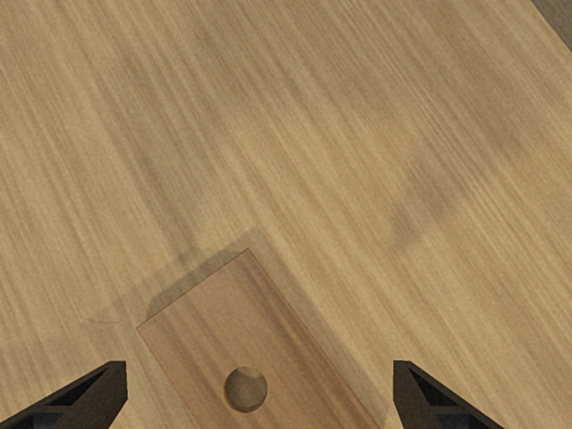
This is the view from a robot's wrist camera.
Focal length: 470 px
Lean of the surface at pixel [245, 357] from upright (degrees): 90°
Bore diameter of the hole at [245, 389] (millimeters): 15 mm
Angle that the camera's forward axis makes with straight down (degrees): 14°
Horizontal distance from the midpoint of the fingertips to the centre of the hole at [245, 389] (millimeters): 8 mm
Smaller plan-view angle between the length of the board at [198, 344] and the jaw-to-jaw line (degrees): 54°
